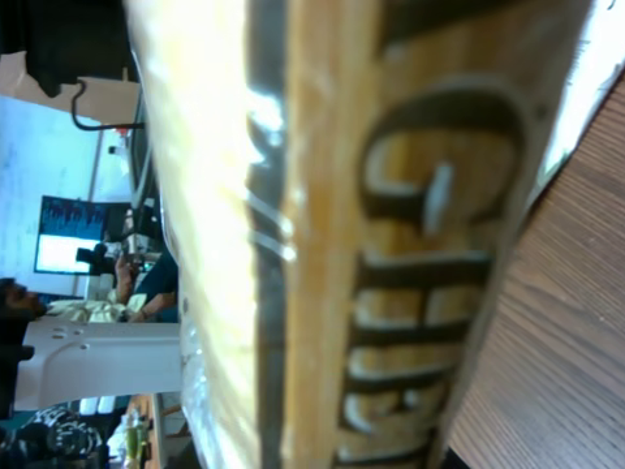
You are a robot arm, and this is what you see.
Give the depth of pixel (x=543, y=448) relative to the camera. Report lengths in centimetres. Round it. 33
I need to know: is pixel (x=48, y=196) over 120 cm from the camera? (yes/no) Yes.
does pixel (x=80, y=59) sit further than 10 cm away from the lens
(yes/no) Yes.
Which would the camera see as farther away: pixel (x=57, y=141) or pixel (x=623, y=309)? pixel (x=57, y=141)
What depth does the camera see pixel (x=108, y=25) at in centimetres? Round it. 27
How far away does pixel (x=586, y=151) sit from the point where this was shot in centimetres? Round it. 33
